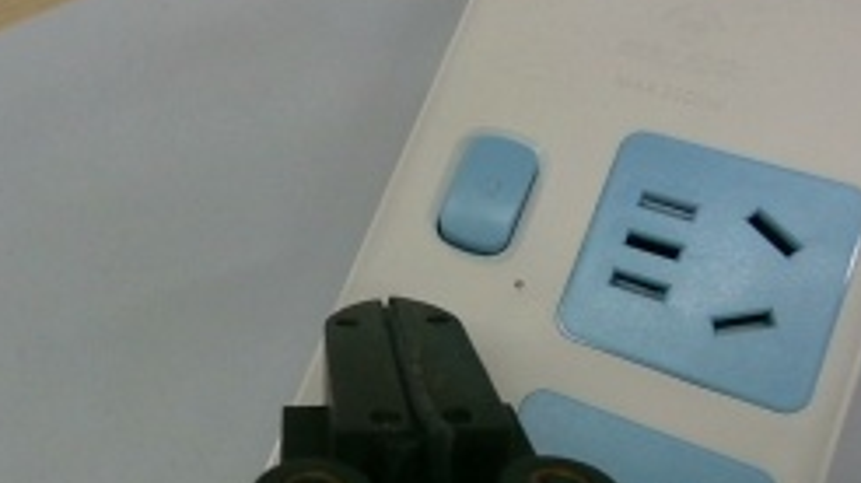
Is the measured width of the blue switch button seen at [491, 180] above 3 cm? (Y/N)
N
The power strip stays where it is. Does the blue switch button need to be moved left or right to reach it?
right
